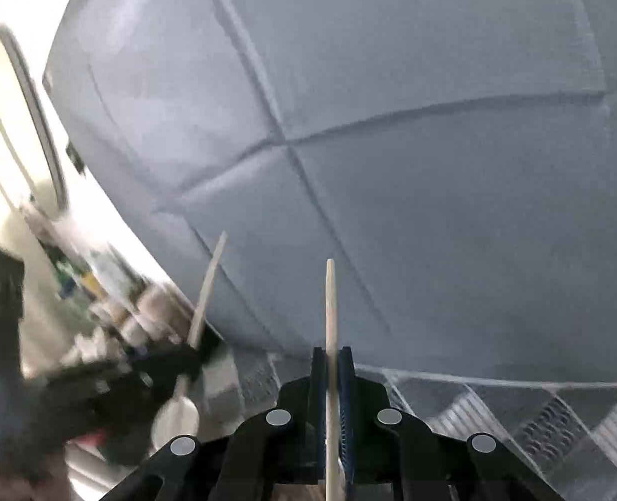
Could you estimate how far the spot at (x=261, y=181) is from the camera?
Approximately 10.0 inches.

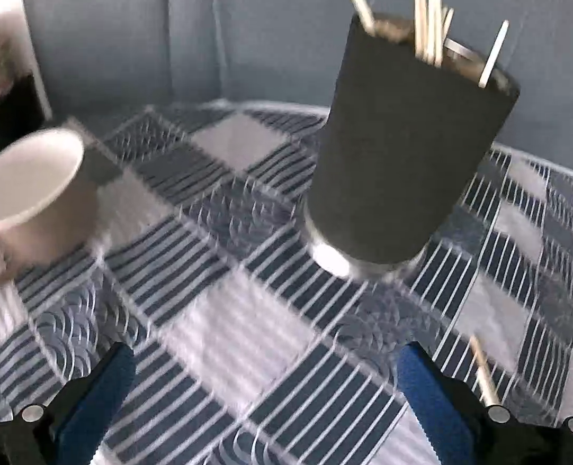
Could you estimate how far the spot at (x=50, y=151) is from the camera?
Approximately 8.0 inches.

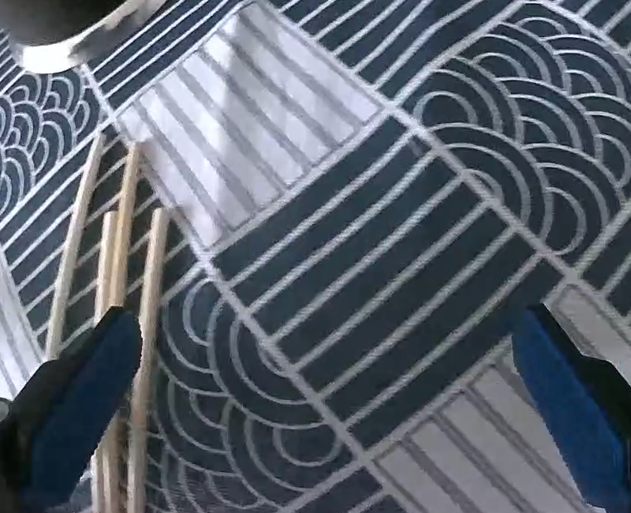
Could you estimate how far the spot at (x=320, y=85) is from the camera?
Approximately 6.2 inches.

